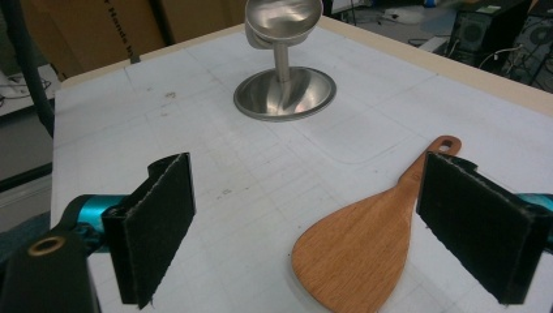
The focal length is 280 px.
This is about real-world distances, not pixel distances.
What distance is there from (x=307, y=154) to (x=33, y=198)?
1355 millimetres

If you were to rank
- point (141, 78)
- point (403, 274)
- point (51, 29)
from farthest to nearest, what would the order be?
point (51, 29) > point (141, 78) > point (403, 274)

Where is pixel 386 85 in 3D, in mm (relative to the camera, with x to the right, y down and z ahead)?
(154, -98, 394)

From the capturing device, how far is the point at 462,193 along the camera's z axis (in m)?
0.075

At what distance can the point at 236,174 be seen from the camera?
29.9 centimetres

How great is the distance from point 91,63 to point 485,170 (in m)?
1.613

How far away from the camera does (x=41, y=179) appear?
4.101 feet

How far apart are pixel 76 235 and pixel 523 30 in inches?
71.36

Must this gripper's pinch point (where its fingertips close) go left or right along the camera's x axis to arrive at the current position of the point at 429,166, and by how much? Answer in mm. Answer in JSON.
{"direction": "right", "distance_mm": 40}

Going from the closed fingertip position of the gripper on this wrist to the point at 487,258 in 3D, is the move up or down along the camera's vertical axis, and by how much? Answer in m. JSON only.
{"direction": "down", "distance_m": 0.018}

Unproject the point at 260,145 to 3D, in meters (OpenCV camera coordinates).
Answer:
(-0.019, -0.012, 0.330)

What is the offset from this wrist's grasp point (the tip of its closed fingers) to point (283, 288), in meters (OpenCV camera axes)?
(-0.004, 0.091, 0.095)

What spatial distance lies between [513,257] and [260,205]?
0.217 m

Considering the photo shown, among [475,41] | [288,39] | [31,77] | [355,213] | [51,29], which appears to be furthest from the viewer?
[475,41]

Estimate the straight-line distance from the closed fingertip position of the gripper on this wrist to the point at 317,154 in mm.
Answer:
199

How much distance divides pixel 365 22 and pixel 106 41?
1.871 meters

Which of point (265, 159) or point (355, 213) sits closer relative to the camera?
point (355, 213)

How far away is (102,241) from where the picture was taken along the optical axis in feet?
0.211

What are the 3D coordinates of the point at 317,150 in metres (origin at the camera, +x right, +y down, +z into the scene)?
(0.045, -0.006, 0.312)

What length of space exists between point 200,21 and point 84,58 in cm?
66.4

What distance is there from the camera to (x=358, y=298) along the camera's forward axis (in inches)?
7.46

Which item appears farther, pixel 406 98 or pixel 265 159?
pixel 406 98

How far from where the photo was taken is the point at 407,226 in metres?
0.225

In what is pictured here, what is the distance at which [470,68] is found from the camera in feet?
1.391

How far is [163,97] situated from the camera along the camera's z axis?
441 millimetres

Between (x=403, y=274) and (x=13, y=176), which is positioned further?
(x=13, y=176)

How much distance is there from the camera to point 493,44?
1.364 m
